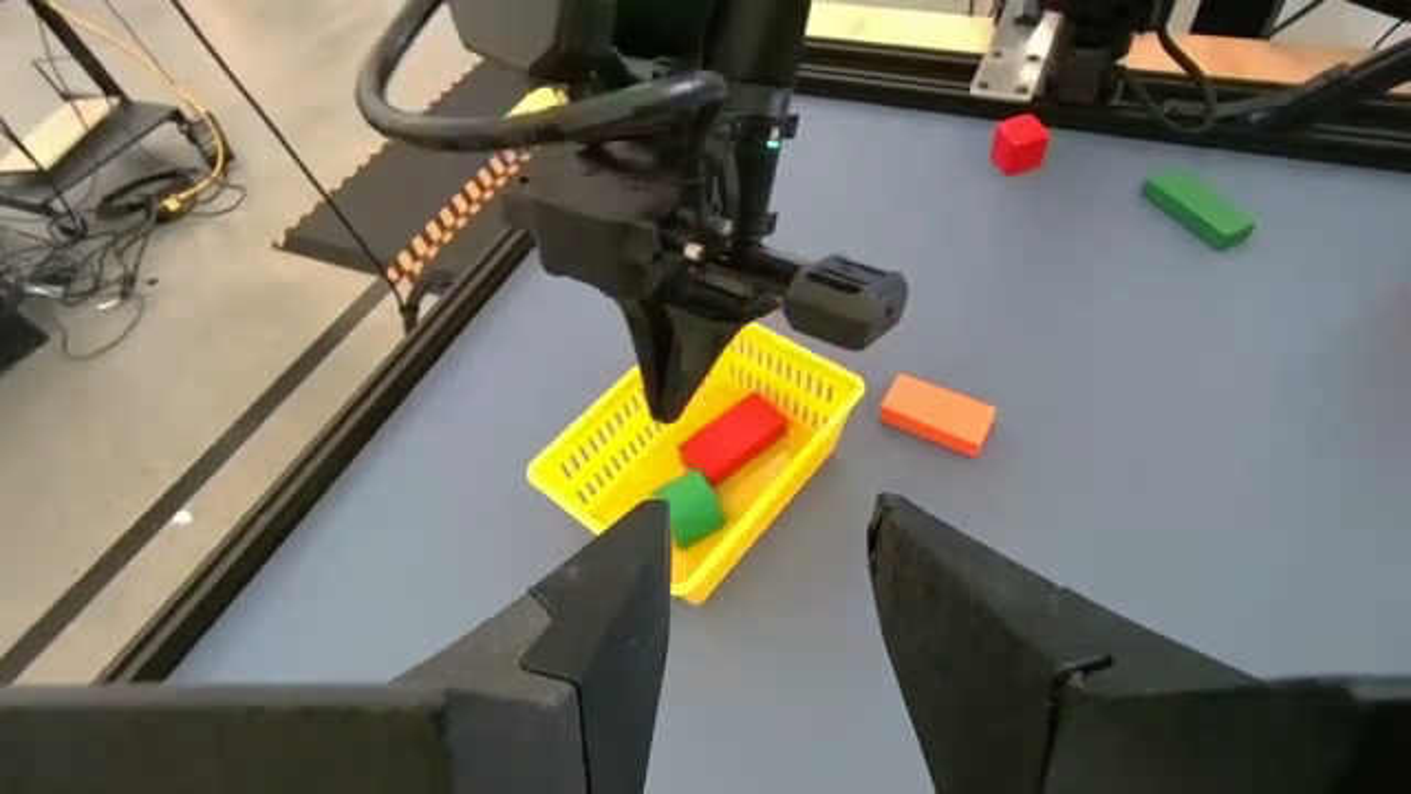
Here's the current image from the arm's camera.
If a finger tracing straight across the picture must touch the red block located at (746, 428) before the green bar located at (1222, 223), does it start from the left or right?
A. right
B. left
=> B
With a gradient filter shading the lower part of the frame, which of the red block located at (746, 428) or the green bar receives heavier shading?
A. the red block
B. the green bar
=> A
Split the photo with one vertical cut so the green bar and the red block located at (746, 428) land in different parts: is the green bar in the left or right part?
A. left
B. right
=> B
